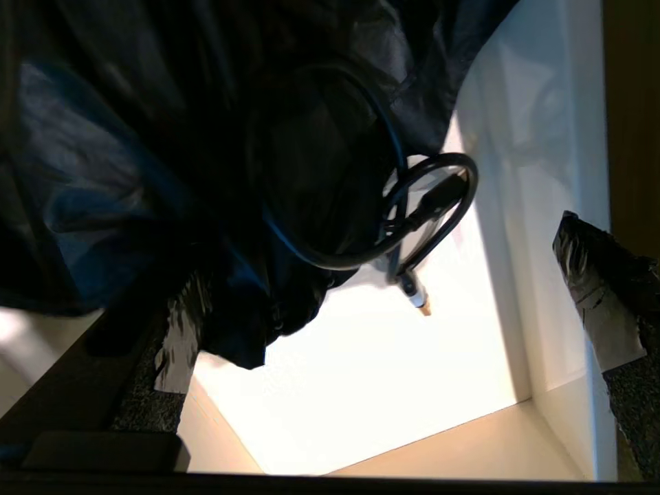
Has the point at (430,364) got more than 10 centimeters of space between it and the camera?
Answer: Yes
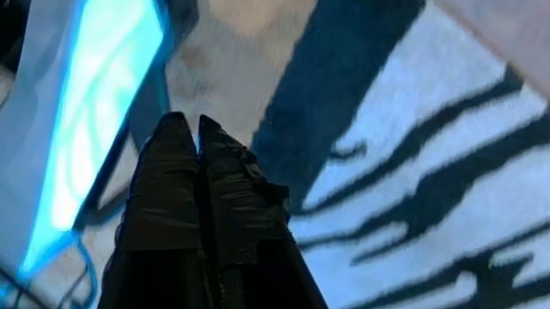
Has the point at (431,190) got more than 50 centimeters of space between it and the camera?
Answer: Yes
